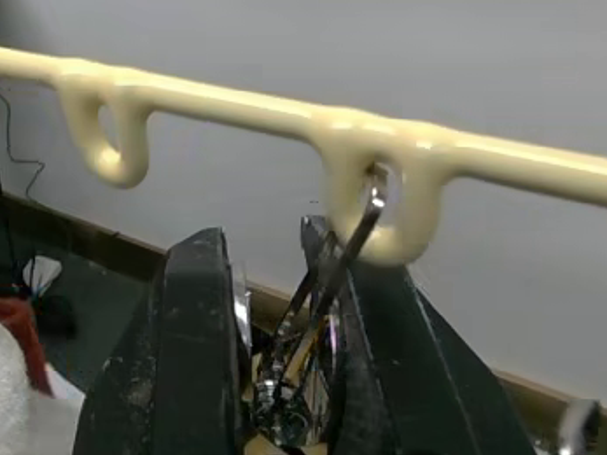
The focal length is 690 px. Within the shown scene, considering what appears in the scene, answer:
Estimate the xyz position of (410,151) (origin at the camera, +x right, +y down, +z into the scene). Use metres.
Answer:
(0.011, -0.008, 0.075)

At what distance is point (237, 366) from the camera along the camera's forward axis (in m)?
0.069

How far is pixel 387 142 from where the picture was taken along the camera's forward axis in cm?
7.6

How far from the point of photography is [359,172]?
0.254 feet

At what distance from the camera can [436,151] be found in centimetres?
7.4

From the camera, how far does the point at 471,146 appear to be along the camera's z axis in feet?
0.243

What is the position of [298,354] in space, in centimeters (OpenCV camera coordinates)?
(-0.1, 1.5, 8.3)

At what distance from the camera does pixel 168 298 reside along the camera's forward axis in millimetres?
76

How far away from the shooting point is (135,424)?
6.5 cm

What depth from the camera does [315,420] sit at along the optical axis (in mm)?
83

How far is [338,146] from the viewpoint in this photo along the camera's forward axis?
7.8 centimetres

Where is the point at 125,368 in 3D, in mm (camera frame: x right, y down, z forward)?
(-18, 14, 71)
